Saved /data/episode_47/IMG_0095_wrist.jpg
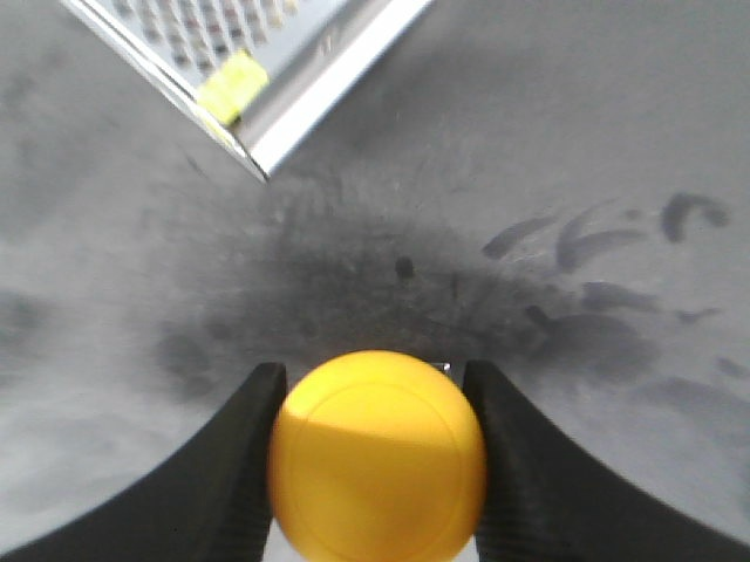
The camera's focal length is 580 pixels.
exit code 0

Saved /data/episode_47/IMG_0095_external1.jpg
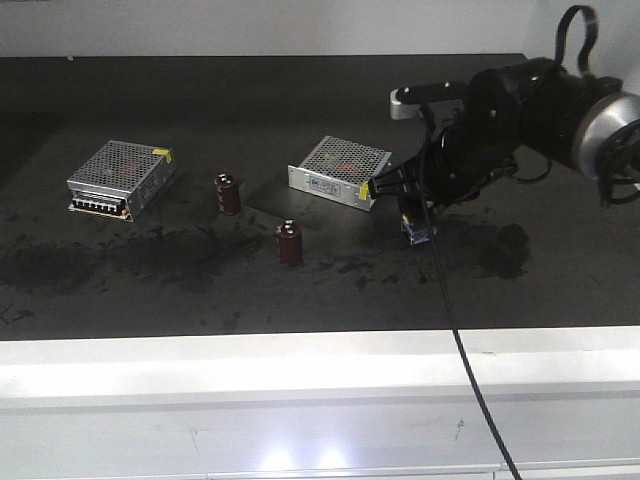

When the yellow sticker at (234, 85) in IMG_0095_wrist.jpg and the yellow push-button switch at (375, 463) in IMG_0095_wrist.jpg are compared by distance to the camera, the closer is the yellow push-button switch.
